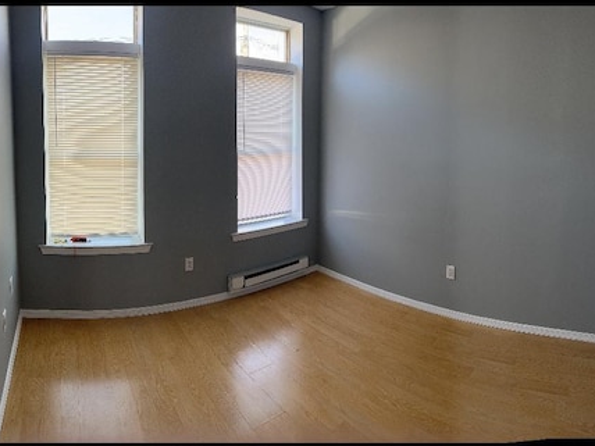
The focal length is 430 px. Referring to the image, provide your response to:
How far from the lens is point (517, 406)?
170 cm

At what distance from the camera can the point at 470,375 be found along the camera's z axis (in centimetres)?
194

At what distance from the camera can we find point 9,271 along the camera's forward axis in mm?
1963

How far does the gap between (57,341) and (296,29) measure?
263cm

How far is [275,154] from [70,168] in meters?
1.46

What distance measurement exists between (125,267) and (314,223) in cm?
156

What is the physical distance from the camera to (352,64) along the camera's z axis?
3.18 m

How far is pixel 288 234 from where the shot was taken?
11.0 feet

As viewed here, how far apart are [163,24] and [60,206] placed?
1225 mm

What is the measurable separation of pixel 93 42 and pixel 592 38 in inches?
102

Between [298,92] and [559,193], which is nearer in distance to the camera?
[559,193]

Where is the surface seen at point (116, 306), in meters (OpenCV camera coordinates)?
(-1.10, 0.51, 2.55)

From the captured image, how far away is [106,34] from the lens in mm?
2361

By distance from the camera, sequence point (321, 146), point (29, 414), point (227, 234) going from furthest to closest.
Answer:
point (321, 146) → point (227, 234) → point (29, 414)

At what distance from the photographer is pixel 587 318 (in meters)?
2.43

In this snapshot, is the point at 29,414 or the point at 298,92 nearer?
the point at 29,414

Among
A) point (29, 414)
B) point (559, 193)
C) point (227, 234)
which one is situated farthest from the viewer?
point (227, 234)

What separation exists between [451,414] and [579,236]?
1461 millimetres

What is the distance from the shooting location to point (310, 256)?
3.55 meters

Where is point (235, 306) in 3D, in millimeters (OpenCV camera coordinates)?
(-407, 540, 2789)

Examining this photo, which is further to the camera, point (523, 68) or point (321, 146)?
point (321, 146)

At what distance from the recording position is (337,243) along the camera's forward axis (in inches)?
136

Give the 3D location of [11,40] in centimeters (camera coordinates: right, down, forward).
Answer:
(-148, -95, 213)
